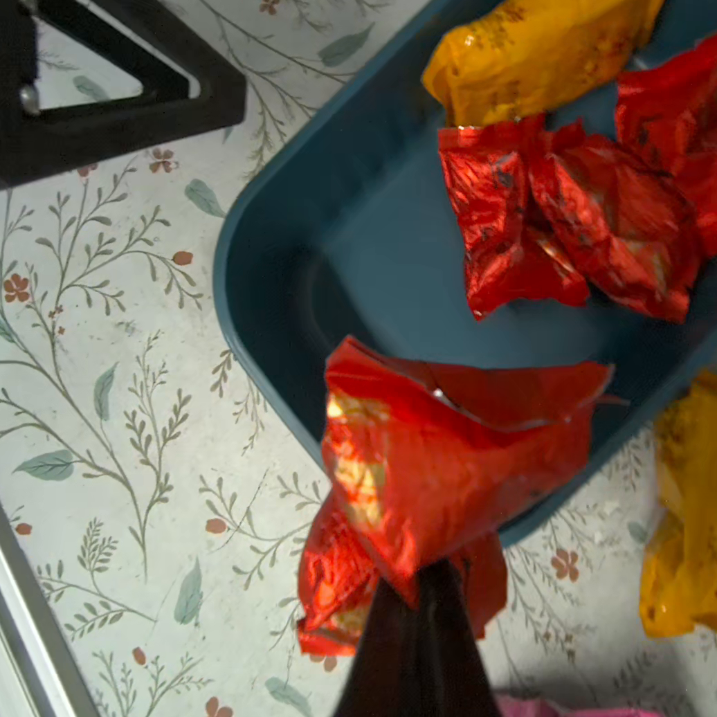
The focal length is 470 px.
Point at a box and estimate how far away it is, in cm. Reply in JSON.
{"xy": [389, 249], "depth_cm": 24.4}
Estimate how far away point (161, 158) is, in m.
0.26
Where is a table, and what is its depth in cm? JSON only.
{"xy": [64, 341], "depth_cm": 25.2}
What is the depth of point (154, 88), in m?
0.14
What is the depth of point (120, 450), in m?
0.24
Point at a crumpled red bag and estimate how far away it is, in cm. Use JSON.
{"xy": [446, 456], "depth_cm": 7.8}
